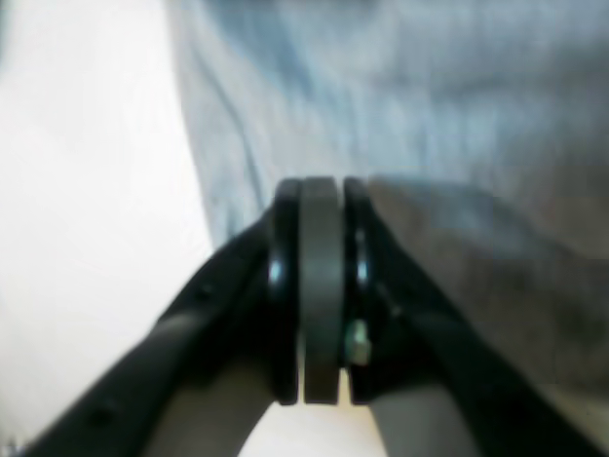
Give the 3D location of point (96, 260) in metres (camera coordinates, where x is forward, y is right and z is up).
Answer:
(0.227, -0.088, -0.014)

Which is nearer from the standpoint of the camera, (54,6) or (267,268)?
(267,268)

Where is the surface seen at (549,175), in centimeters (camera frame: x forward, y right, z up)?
(10.4, 4.9, 1.0)

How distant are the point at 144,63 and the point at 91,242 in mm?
91

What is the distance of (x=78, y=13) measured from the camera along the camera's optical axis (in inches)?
6.92

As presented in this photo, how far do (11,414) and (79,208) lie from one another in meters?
0.337

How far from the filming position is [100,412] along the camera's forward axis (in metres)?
0.063

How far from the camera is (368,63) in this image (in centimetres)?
11.8

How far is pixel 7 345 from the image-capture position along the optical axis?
37.6 centimetres

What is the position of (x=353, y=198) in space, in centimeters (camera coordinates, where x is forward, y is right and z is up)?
(11.2, 1.0, 0.6)

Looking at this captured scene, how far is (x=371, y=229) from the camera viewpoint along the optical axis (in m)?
0.102

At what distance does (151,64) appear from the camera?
0.162 m

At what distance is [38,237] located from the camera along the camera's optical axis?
0.254 m

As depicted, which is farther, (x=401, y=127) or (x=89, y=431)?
(x=401, y=127)

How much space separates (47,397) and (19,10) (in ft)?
0.884

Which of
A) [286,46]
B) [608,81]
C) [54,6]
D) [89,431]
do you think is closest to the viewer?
[89,431]

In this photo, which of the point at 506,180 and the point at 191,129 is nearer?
the point at 506,180

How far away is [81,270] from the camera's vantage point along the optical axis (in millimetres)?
240

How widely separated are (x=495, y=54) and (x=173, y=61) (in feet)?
0.307

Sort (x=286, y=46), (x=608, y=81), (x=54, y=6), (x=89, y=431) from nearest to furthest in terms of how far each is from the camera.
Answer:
1. (x=89, y=431)
2. (x=608, y=81)
3. (x=286, y=46)
4. (x=54, y=6)

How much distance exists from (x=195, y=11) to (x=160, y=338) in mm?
101

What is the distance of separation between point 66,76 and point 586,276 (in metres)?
0.177

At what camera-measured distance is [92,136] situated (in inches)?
7.66
